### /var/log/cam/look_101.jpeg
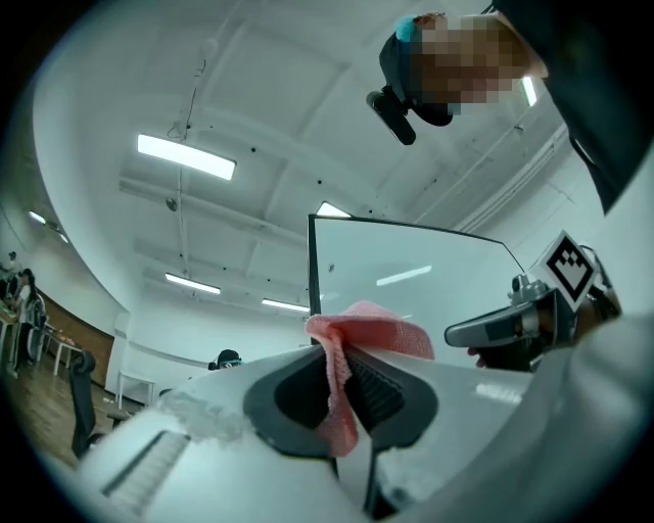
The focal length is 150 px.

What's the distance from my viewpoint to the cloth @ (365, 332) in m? 0.10m
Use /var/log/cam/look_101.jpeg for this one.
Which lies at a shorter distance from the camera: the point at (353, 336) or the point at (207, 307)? the point at (353, 336)
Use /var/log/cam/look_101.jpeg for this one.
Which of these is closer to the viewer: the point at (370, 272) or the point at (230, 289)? the point at (370, 272)
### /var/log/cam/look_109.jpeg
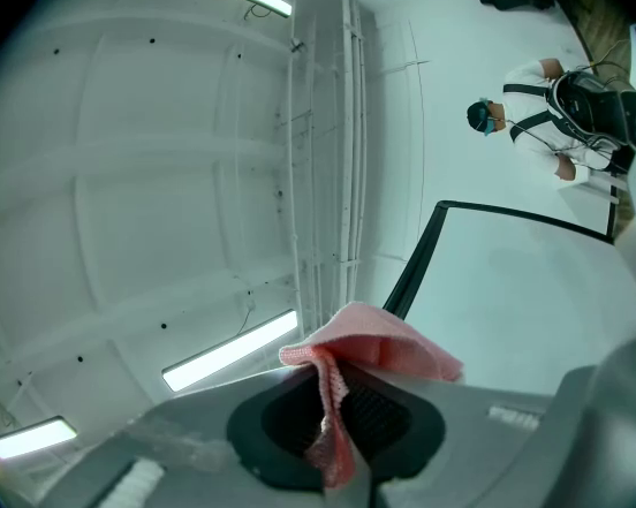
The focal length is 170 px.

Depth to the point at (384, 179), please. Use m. 1.92m
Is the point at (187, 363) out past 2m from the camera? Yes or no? no
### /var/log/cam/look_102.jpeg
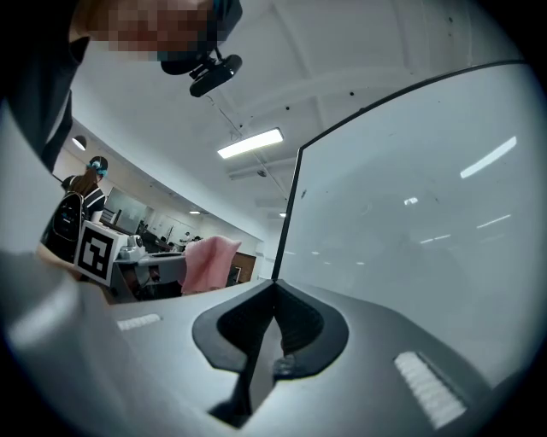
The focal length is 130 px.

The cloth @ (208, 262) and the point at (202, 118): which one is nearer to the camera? the cloth @ (208, 262)
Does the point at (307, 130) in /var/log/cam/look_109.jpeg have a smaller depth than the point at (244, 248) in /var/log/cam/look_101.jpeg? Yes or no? yes
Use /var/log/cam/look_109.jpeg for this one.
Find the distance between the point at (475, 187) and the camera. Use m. 1.27m
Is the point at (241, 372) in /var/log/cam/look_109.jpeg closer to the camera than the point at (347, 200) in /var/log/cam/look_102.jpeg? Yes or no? no
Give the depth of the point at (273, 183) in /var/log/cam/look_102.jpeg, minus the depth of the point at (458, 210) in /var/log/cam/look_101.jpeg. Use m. 1.52m
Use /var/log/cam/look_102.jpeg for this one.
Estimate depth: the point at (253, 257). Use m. 5.56m
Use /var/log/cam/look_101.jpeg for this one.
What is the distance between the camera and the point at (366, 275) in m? 0.36m
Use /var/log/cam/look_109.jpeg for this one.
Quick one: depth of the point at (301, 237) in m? 2.49m
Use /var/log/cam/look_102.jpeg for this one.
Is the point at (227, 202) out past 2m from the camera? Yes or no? yes
